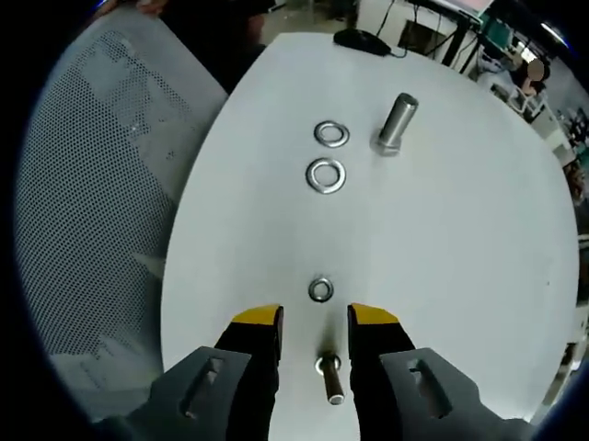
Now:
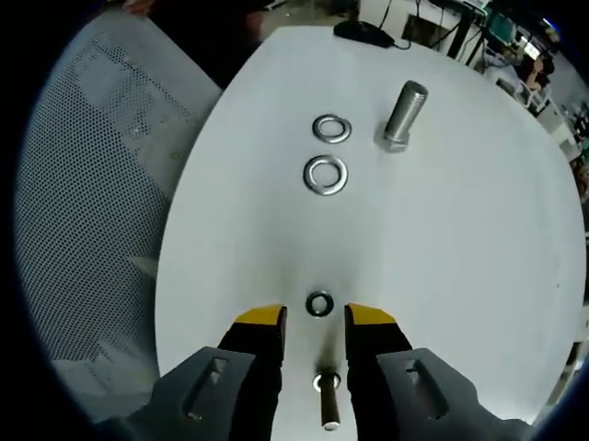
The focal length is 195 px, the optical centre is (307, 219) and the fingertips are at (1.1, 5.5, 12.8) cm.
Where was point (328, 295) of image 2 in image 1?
[329, 282]
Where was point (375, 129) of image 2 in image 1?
[371, 134]
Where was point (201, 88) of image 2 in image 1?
[207, 92]
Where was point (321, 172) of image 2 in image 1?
[322, 173]
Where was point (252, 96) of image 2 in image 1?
[257, 102]
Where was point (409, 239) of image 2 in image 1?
[401, 235]
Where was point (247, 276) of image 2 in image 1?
[251, 270]
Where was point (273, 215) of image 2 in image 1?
[278, 212]
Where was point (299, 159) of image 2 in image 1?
[302, 161]
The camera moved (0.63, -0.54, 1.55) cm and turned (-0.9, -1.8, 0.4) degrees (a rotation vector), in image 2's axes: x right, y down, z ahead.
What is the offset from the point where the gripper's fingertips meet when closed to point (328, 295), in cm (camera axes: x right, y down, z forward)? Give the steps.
Match in image 1: (329, 282)
Lens distortion: too large to triangulate
Estimated depth ≈ 12.8 cm
Right of the camera ≈ 1.4 cm
Down from the camera ≈ 5.3 cm
Offset = (right, down, depth) - fingertips = (1.4, 5.3, 12.8) - (1.1, 5.5, 12.8) = (0.3, -0.2, 0.0) cm
Between the fingers? yes
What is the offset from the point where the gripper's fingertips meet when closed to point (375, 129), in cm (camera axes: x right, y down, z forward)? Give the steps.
Match in image 1: (371, 134)
Lens distortion: too large to triangulate
Estimated depth ≈ 16.5 cm
Right of the camera ≈ 6.6 cm
Down from the camera ≈ -8.7 cm
Offset = (right, down, depth) - fingertips = (6.6, -8.7, 16.5) - (1.1, 5.5, 12.8) = (5.5, -14.2, 3.7) cm
Between the fingers? no
